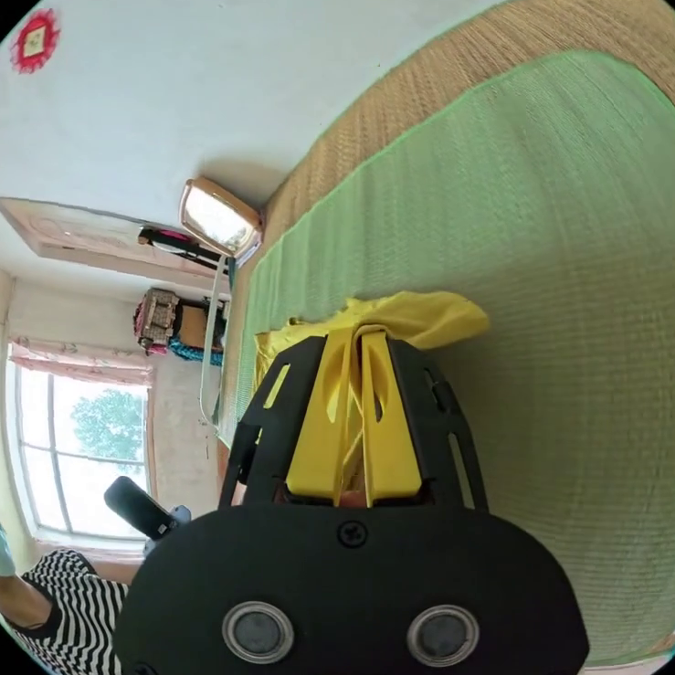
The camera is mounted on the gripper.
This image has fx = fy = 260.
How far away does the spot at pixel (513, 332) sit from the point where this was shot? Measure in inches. 7.9 inches
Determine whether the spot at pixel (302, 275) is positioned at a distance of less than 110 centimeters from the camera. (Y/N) Y
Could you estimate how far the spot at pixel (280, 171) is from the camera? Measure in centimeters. 77.6 centimeters
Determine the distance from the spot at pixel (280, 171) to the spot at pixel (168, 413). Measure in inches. 114.7 inches
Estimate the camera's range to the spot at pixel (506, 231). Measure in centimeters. 21.0 centimeters
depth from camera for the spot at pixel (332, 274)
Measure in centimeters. 46.7 centimeters
